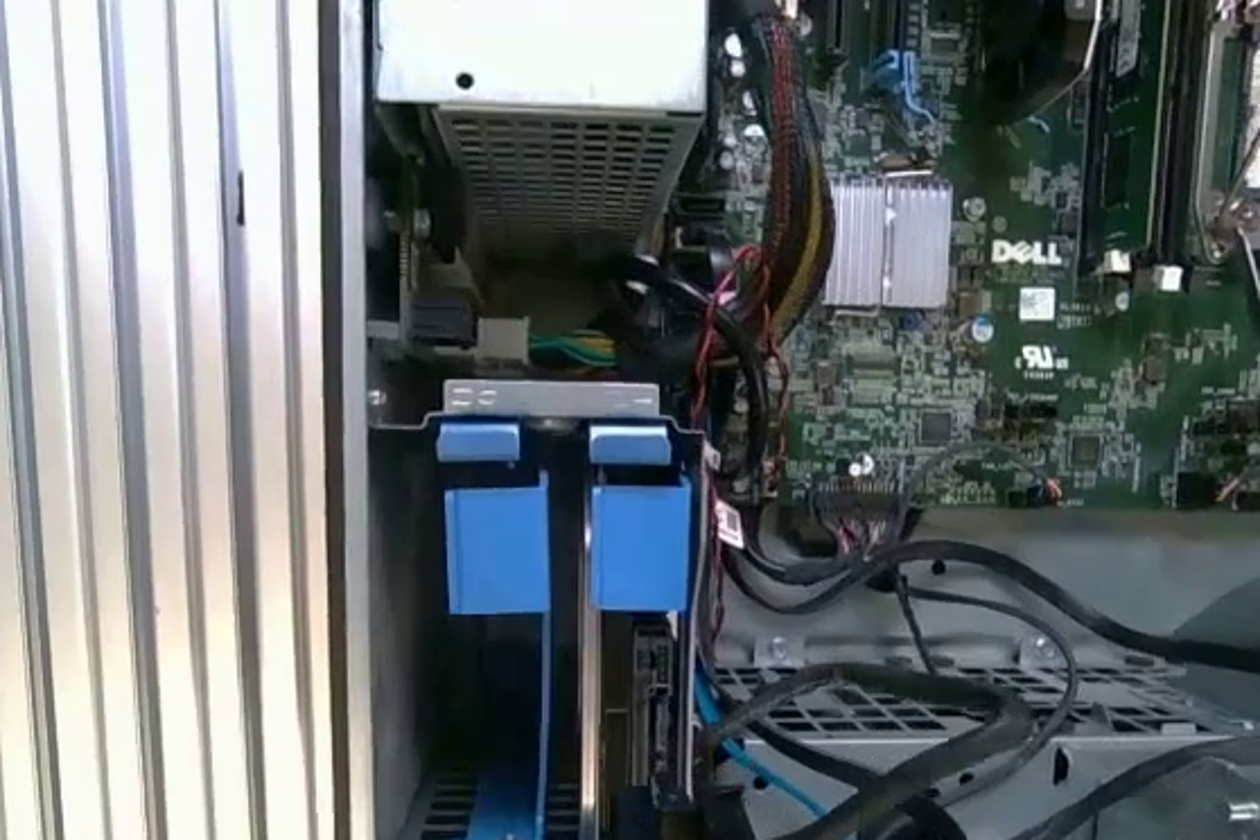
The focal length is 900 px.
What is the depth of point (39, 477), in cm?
32.7
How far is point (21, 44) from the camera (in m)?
0.31
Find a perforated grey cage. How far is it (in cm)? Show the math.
Location: (567, 107)
Edges: (436, 127), (698, 127)
Apparent size = 698 - 436 = 262 px
Physical size ≈ 5.2 cm
Depth = focal length × physical size / apparent size = 900 × 5.2 / 262 = 17.9 cm
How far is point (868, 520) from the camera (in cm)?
32.4
